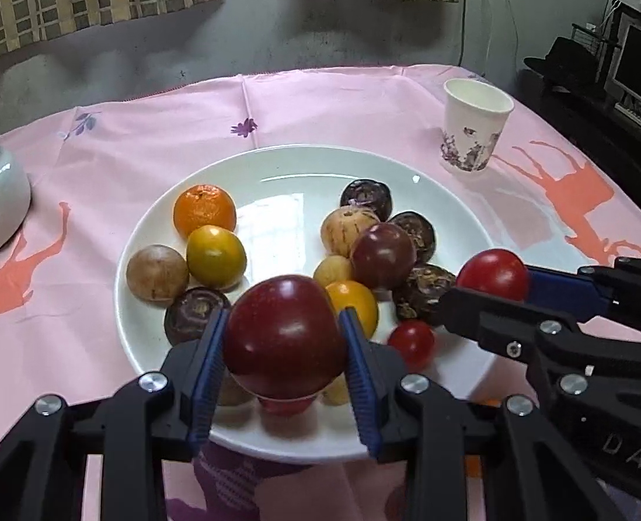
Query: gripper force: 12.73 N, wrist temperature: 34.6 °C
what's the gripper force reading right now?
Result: 12.73 N
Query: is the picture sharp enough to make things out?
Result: yes, it's mostly clear and well lit, with a bright reflection of light in the middle.
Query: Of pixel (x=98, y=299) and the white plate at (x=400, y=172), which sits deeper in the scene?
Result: The white plate at (x=400, y=172).
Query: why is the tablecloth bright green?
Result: it isn't green, the tablecloth is pink with orange and purple designs.
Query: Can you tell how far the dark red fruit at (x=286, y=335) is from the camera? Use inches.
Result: 3.8 inches.
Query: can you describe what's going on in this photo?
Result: a black robot gripper with blue pads is around a shiny dark red fruit, above a plate of assorted small round fruits on a table with a patterned cloth.
